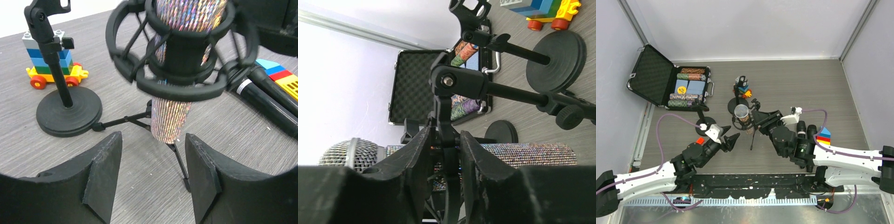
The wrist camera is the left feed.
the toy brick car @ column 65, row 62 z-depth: 15.1 inches
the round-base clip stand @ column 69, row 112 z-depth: 14.0 inches
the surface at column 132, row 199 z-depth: 11.1 inches
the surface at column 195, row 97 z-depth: 4.6 inches
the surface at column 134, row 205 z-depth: 10.9 inches
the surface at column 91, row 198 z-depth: 3.2 inches
